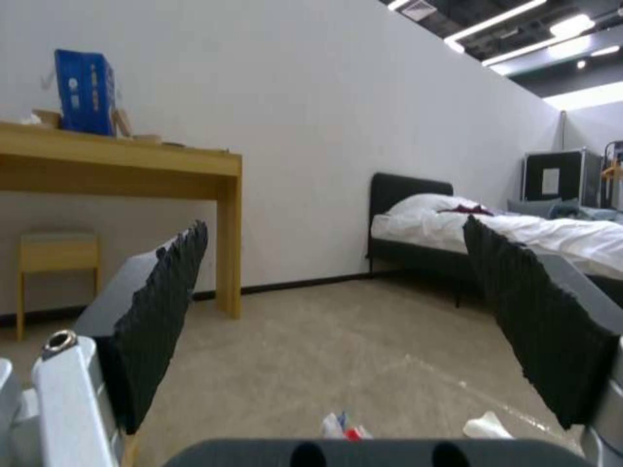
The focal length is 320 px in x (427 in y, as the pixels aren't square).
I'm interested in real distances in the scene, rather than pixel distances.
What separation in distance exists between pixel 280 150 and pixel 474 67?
3075mm

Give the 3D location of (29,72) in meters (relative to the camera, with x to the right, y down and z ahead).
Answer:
(-1.555, -0.658, 1.718)

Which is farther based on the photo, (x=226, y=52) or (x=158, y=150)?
(x=226, y=52)

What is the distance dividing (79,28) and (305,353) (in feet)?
6.289

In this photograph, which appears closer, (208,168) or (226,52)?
(208,168)

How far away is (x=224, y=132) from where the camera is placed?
2.366 m

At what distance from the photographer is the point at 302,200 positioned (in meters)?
2.792

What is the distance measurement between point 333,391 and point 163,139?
167.8 cm

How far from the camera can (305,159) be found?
2.782m

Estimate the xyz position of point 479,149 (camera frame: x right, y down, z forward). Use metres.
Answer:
(2.290, -0.872, 4.362)

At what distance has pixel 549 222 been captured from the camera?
2081 millimetres

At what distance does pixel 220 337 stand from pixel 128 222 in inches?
36.31

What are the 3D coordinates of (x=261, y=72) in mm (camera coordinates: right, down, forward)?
(-415, -959, 2500)

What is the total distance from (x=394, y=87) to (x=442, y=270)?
5.224 feet

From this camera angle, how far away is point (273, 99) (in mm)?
2579

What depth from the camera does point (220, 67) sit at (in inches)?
91.16

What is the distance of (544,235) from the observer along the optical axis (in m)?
2.028

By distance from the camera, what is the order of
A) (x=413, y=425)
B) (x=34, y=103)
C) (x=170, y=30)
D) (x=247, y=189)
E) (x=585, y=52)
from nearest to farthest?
(x=413, y=425), (x=34, y=103), (x=170, y=30), (x=247, y=189), (x=585, y=52)

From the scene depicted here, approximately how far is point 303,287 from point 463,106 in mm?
2882

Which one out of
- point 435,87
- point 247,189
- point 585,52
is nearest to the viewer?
point 247,189

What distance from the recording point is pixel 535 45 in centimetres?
734.7

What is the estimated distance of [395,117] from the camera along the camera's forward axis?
133.78 inches

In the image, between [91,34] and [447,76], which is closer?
[91,34]
